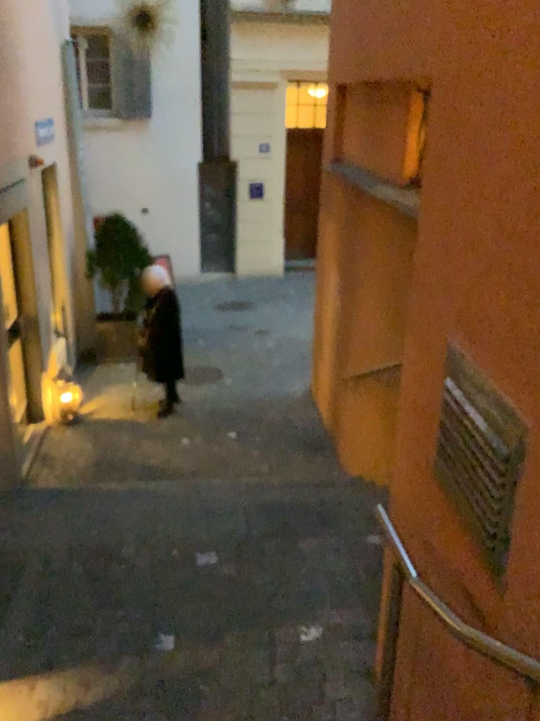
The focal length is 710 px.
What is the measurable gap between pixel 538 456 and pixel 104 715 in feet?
6.32

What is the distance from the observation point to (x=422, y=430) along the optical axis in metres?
2.11

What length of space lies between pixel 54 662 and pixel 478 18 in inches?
102

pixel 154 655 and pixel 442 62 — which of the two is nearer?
pixel 442 62

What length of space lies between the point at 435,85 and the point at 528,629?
132 cm

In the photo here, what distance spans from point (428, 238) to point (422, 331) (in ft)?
0.87

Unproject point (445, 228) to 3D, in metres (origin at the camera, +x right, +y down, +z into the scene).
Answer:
(0.45, -0.34, 1.85)

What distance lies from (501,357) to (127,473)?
3.28m

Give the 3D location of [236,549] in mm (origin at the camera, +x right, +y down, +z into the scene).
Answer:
(-165, 935, 3528)

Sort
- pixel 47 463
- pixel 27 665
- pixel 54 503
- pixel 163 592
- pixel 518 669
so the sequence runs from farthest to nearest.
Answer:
pixel 47 463 > pixel 54 503 > pixel 163 592 > pixel 27 665 > pixel 518 669

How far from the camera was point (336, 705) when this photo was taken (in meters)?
2.56

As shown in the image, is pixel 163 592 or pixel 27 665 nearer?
pixel 27 665

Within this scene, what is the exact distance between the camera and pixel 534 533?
1.33 meters

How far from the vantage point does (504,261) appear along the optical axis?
4.77 ft

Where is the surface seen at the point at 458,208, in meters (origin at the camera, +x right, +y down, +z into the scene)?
(0.46, -0.37, 1.75)

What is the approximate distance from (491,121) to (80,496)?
3.22m

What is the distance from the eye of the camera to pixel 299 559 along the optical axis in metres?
3.45

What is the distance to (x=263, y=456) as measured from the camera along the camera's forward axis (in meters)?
4.60

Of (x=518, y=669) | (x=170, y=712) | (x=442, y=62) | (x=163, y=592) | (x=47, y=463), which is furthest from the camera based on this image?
(x=47, y=463)

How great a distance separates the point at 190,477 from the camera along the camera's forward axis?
4.32m

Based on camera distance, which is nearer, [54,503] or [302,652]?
[302,652]

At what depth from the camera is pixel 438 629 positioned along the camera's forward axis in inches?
75.0

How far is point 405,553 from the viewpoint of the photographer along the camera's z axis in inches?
88.1
